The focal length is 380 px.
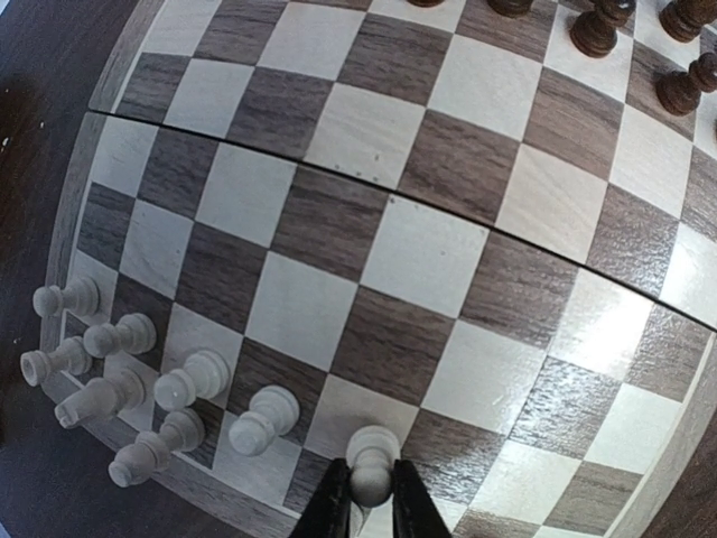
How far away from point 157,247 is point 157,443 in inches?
2.70

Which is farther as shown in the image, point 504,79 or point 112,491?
point 112,491

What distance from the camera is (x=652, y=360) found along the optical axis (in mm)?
99

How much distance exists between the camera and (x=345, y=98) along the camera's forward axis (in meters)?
0.109

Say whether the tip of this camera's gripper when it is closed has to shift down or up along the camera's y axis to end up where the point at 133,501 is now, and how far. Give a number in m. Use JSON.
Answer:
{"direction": "down", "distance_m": 0.076}

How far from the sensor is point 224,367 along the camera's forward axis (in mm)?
119

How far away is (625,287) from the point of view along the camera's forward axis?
3.92 inches

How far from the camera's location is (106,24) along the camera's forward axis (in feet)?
0.499

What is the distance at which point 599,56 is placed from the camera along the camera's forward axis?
95 millimetres

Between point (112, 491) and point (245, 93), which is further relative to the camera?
point (112, 491)

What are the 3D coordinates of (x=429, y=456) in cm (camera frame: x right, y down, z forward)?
(2.0, 5.7, 11.2)

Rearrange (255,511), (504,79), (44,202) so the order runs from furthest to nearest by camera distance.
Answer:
(44,202), (255,511), (504,79)

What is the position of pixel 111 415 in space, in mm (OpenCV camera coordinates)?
(-93, 49, 109)

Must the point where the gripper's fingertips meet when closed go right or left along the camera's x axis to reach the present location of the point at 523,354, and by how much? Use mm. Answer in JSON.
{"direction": "right", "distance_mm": 45}

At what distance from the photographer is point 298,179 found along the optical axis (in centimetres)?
11.3

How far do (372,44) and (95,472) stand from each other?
265mm

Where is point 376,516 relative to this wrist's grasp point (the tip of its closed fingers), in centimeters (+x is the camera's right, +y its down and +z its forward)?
(0.2, 3.1, 2.4)

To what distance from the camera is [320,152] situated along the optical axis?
11.1 cm

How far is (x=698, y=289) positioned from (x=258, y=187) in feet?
0.501

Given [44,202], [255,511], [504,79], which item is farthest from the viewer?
[44,202]

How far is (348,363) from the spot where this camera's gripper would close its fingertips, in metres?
0.035

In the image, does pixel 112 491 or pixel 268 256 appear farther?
pixel 112 491

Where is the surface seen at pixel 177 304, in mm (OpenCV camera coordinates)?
(-68, 9, 122)

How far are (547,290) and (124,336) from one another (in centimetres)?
13.9

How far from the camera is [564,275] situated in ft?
0.337

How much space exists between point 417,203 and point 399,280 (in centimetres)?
2.3

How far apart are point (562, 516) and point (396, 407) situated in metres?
0.078
